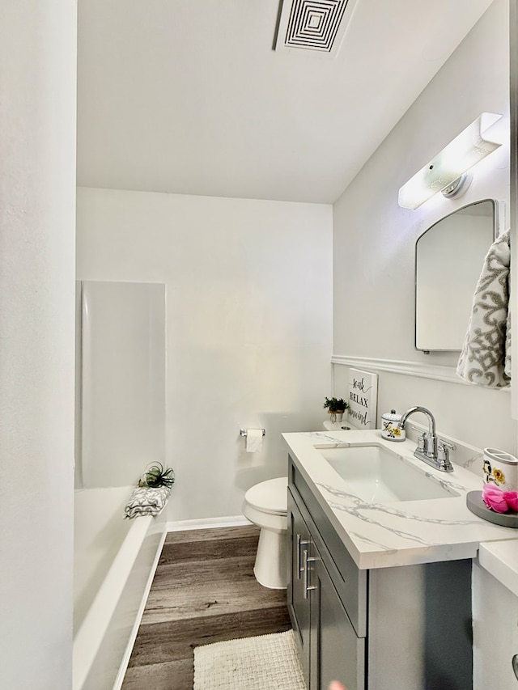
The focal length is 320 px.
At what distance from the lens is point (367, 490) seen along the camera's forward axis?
1.35 m

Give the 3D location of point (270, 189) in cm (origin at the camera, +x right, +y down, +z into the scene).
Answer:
(8, -109, 224)

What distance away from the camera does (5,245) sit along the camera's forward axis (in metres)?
0.44

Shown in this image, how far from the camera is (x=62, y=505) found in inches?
24.5

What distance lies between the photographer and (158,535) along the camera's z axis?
2.00m

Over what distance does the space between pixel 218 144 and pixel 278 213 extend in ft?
2.51

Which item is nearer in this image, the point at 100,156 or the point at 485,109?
the point at 485,109

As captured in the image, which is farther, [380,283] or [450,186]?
[380,283]

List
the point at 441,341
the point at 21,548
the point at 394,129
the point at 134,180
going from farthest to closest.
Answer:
the point at 134,180 > the point at 394,129 > the point at 441,341 > the point at 21,548

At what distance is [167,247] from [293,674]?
94.0 inches

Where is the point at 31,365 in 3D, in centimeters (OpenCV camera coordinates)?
(-36, 3, 51)

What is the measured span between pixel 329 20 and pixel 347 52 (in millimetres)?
160

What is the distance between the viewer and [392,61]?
1232mm

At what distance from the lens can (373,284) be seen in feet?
6.06

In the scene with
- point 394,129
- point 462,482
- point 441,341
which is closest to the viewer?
point 462,482

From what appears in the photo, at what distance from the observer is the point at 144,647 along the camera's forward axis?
141 cm

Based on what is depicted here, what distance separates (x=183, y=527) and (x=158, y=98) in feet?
8.38

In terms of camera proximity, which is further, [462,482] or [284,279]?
[284,279]

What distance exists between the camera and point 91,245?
2211mm

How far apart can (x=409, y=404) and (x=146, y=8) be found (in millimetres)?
1795

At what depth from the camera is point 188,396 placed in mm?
2307

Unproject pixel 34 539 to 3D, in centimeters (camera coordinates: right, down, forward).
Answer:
(-37, 32, 52)

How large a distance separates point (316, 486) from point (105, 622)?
0.89 meters
